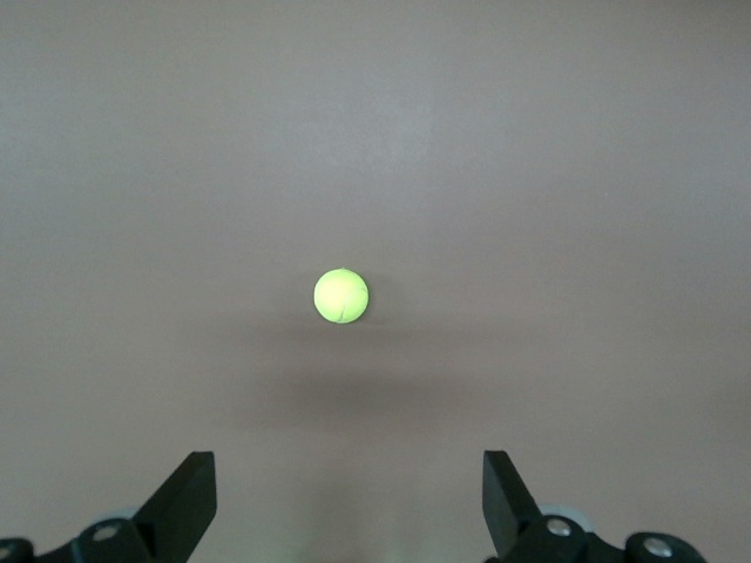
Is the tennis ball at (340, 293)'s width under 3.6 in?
yes
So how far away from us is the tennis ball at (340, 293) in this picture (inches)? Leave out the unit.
20.9
